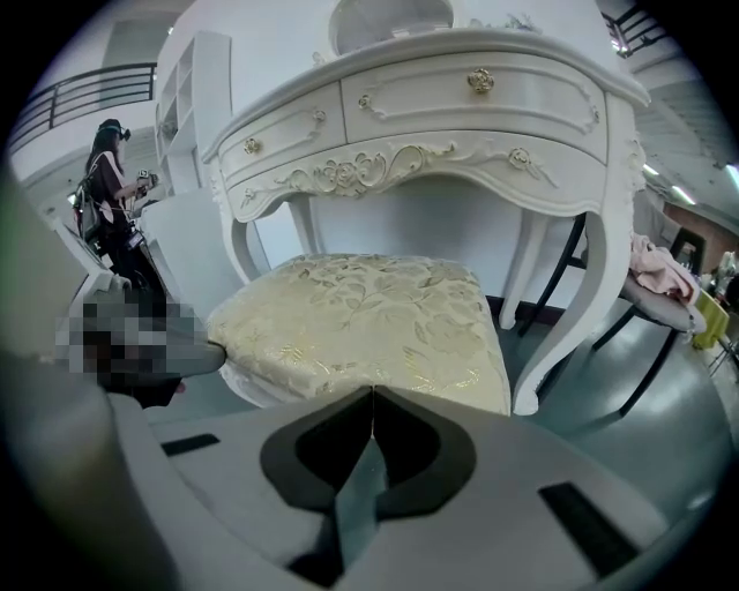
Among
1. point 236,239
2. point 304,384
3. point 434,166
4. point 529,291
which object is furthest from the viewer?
point 529,291

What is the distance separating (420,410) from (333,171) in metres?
0.338

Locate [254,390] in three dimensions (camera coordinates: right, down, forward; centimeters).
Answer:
(-11.5, 9.1, 14.0)

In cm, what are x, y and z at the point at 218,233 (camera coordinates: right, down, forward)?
(-87.4, -36.7, 77.3)

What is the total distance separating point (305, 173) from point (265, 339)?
0.301 meters

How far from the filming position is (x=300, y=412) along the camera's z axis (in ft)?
0.220

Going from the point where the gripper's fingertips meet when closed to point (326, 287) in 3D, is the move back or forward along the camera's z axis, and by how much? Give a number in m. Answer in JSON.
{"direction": "forward", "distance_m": 0.070}

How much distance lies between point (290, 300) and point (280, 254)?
1.056 m

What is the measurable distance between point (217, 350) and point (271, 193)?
0.335 m

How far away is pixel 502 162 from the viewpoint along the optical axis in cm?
15.5

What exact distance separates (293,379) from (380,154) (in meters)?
0.303

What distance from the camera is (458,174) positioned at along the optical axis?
201mm

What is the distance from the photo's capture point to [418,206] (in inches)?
24.22

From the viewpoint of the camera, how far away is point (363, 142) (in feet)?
0.711

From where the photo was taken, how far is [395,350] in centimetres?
12.3

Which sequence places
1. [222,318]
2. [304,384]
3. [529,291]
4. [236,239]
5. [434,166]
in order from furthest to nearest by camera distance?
[529,291] → [236,239] → [434,166] → [222,318] → [304,384]

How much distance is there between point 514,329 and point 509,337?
0.189 ft

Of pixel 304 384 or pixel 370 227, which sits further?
pixel 370 227

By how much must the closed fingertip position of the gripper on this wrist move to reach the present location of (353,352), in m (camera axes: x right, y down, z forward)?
(-0.006, -0.013, 0.018)

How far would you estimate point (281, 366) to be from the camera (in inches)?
4.85

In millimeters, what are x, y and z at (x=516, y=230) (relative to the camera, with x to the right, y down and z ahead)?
(543, -255, 522)

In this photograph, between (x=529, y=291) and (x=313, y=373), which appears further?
(x=529, y=291)

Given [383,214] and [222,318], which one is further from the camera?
[383,214]

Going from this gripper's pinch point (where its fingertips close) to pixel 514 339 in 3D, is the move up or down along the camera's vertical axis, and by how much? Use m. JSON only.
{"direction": "down", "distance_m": 0.136}

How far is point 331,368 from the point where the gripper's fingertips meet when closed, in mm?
25

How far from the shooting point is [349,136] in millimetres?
219

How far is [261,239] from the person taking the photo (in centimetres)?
102.2
